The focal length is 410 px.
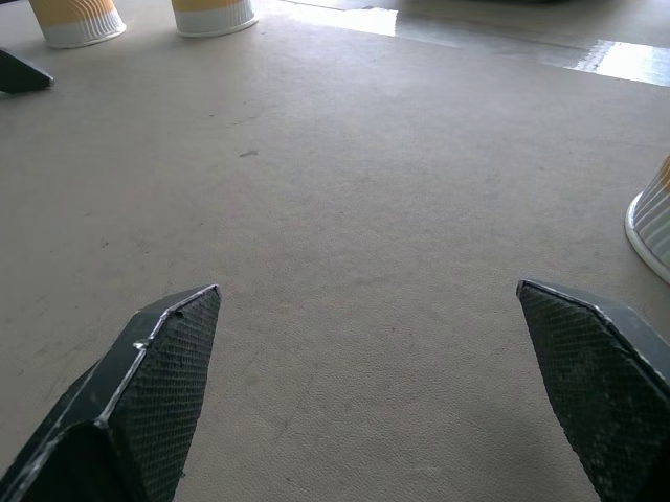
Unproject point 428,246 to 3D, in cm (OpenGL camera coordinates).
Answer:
(3.5, 0.2, -14.3)

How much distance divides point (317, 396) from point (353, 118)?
151mm

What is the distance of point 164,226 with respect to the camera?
0.163 meters

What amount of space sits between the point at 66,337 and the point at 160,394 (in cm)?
7.9

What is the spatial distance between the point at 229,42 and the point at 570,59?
0.246 meters

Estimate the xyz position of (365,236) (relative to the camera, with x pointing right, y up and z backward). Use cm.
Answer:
(1.4, 0.5, -14.9)

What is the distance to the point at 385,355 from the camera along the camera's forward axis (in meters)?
0.115

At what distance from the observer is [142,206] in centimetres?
17.3

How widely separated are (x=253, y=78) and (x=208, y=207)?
5.31 inches

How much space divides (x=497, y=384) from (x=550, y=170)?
10.4cm

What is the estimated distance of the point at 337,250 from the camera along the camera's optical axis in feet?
0.476

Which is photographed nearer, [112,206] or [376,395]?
[376,395]

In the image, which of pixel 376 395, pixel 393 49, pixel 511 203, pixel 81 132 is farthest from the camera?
pixel 393 49

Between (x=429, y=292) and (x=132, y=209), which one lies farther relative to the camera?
(x=132, y=209)

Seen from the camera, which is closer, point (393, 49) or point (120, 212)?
point (120, 212)

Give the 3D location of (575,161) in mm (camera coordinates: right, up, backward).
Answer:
(104, 38, -172)

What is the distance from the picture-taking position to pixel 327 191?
169 mm

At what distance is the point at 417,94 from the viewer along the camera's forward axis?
22.9 centimetres

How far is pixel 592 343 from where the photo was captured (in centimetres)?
7.3

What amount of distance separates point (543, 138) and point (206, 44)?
26.8 centimetres

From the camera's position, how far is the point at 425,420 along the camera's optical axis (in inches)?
3.98

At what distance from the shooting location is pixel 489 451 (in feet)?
0.308

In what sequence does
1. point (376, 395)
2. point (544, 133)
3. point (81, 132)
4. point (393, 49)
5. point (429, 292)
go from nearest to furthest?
1. point (376, 395)
2. point (429, 292)
3. point (544, 133)
4. point (81, 132)
5. point (393, 49)
